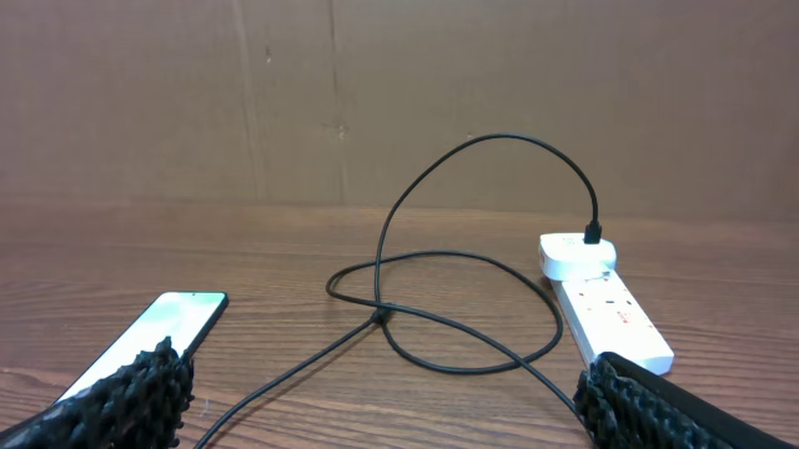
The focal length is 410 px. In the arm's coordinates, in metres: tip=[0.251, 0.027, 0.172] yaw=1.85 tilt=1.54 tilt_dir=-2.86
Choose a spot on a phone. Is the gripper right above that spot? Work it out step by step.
Phone: pixel (181, 316)
Going straight down, the gripper lands: below the image
Offset right in the image ≈ -0.215 m
Offset up in the image ≈ 0.241 m
Image right, in the arm's axes = (cos(yaw), sin(yaw)) = (cos(1.85), sin(1.85)) = (-0.276, 0.961)
Image up, in the arm's axes = (-sin(yaw), cos(yaw)) = (-0.961, -0.276)
Move = offset right × image right + offset up × image up = -0.215 × (-0.276, 0.961) + 0.241 × (-0.961, -0.276) = (-0.172, -0.273) m
Goal = tip + move = (0.251, 0.027) + (-0.172, -0.273) = (0.079, -0.246) m
Distance to move = √((-0.172)² + (-0.273)²) = 0.323 m
Lined up (within 0.02 m)? 0.323 ≥ 0.02, so no
